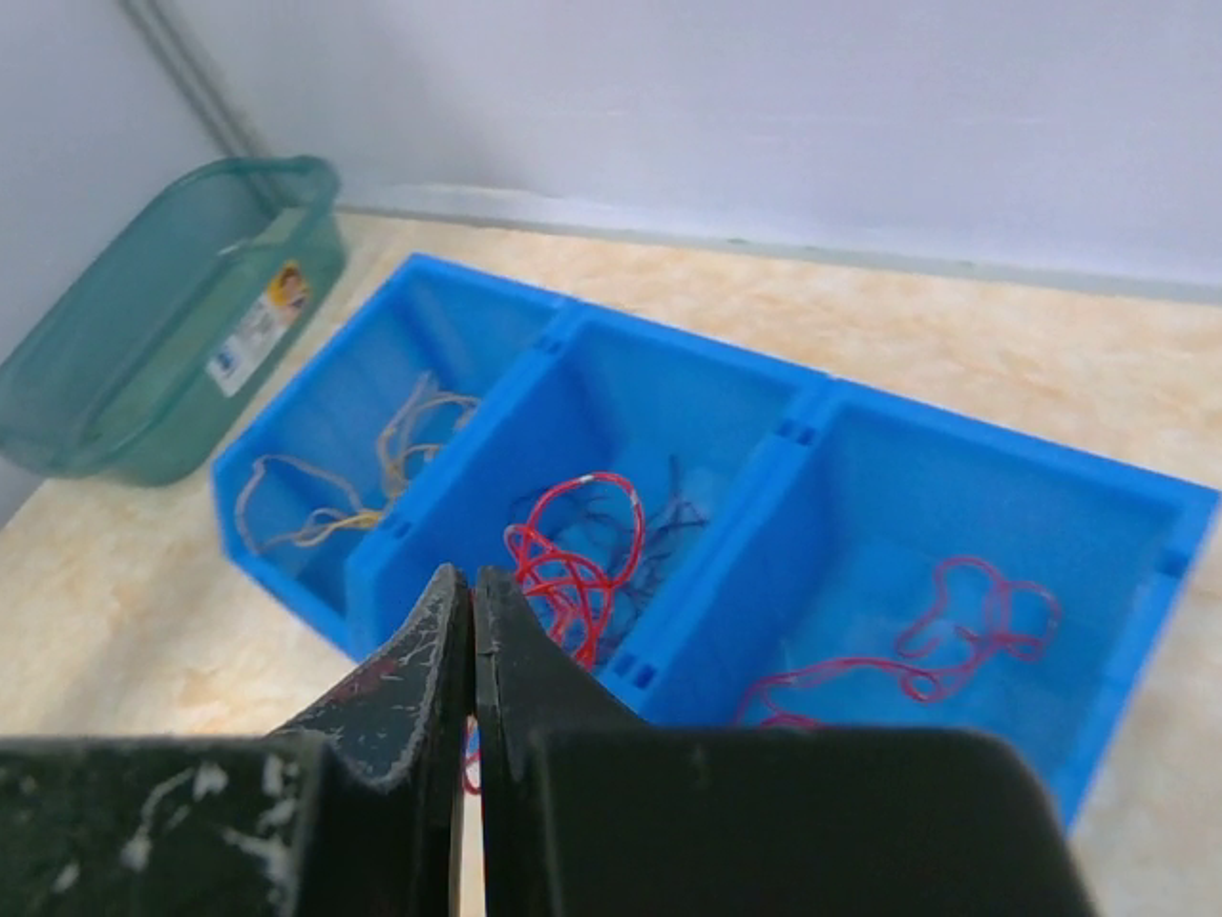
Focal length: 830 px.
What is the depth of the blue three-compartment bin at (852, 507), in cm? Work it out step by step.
True size ≈ 45.6 cm
Edges: (258, 418), (1136, 674)
Size in the image = √((1136 - 258)² + (674 - 418)²) = 915 px
Depth = focal length · true size / size in the image = 830 · 45.6 / 915 = 41.4 cm
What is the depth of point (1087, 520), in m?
0.338
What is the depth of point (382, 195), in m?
0.856
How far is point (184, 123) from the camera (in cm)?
85.2
